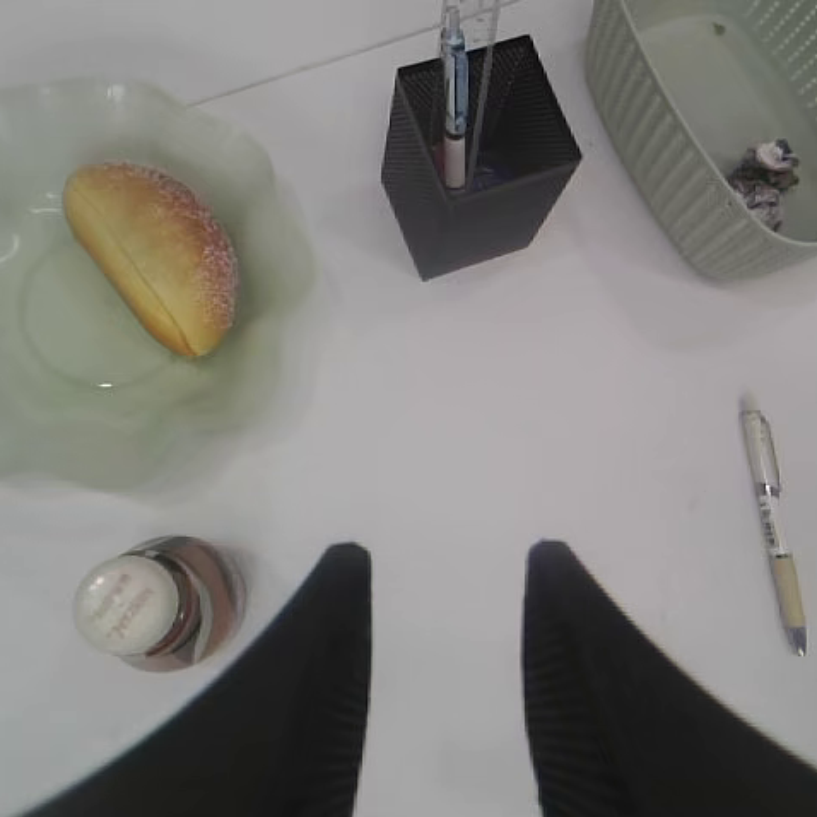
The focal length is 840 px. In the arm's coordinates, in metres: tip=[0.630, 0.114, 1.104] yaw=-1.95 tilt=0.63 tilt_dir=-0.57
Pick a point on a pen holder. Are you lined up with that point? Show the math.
Pen holder: at (528, 154)
Spot straight below the gripper: (351, 596)
Gap right in the picture ≈ 0.086 m
Gap up in the picture ≈ 0.236 m
Picture right, in the arm's axes = (cos(yaw), sin(yaw)) = (cos(-1.95), sin(-1.95)) = (-0.370, -0.929)
Picture up, in the arm's axes = (-sin(yaw), cos(yaw)) = (0.929, -0.370)
Move = gap right · picture right + gap up · picture up = 0.086 · (-0.370, -0.929) + 0.236 · (0.929, -0.370) = (0.187, -0.167) m
Goal = tip + move = (0.630, 0.114) + (0.187, -0.167) = (0.817, -0.053) m
Length of the move = √(0.187² + (-0.167)²) = 0.251 m
Lined up (within 0.02 m)? 0.251 ≥ 0.02, so no
